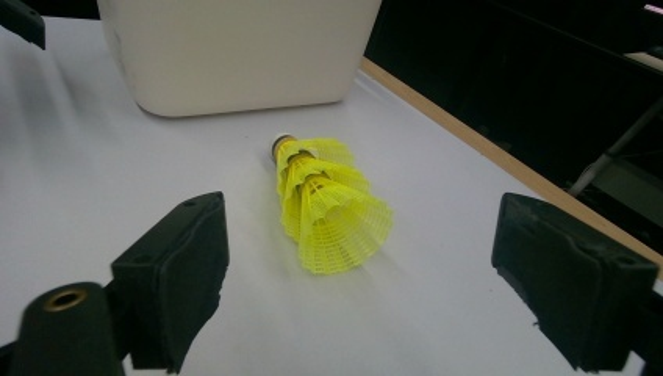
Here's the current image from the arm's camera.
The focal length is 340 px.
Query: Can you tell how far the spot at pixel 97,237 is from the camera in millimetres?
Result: Around 206 mm.
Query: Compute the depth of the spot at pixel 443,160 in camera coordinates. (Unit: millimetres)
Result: Around 385 mm.
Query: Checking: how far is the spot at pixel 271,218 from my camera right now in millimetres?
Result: Around 254 mm.
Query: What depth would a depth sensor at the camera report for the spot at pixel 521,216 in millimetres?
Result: Around 83 mm.
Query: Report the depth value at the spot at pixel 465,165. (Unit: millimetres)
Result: Around 390 mm.
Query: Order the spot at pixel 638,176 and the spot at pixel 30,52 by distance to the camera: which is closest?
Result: The spot at pixel 30,52.
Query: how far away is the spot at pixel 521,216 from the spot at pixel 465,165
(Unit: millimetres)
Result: Around 326 mm.
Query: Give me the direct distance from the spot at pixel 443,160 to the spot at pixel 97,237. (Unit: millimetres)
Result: Around 329 mm.
